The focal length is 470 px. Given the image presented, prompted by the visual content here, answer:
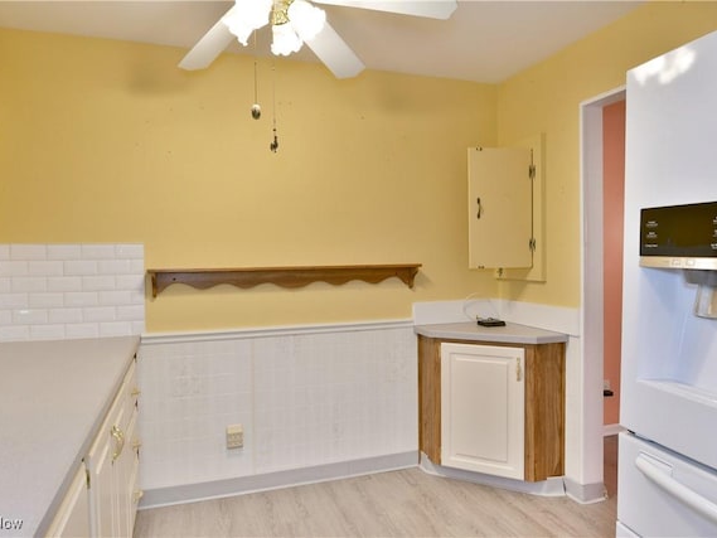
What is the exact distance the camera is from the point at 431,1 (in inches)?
62.2

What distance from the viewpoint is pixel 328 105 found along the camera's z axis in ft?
8.86

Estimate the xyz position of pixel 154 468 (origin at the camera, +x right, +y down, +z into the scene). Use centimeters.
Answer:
(-105, 102, 241)

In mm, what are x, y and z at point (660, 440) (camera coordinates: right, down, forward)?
(846, 479, 1326)

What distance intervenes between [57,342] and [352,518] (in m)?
1.66

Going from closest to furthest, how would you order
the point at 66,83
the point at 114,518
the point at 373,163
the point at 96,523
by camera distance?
the point at 96,523
the point at 114,518
the point at 66,83
the point at 373,163

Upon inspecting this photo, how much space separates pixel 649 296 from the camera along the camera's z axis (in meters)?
1.37

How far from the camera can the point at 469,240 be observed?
2.77 metres

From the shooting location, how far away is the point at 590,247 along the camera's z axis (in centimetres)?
244

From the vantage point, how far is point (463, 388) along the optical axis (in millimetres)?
2627

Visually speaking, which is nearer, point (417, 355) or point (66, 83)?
point (66, 83)

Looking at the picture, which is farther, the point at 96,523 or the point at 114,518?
the point at 114,518

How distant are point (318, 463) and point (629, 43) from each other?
2.64 m

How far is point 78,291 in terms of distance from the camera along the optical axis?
2.33 metres

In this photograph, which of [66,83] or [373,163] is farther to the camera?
[373,163]

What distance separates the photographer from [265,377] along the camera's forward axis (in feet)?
8.50

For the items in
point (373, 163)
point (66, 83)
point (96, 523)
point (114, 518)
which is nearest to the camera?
point (96, 523)

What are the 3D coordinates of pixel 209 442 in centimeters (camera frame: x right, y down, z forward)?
(-79, 92, 250)

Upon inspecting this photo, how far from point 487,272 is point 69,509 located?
256 centimetres

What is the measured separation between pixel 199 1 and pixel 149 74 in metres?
0.59

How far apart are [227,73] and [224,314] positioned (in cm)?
129

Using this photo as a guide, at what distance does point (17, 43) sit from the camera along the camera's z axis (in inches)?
87.5

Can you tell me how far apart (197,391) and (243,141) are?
4.45 feet
